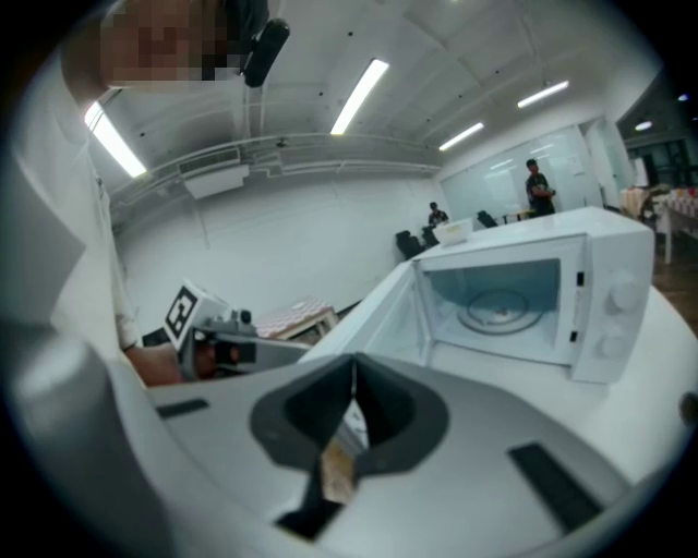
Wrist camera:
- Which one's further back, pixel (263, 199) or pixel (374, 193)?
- pixel (374, 193)
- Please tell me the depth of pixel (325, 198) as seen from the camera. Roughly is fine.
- 3.2 metres
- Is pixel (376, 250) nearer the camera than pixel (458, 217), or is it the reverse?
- pixel (376, 250)
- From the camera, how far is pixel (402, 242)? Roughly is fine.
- 3.2 metres
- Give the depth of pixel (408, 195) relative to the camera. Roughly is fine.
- 4.2 metres
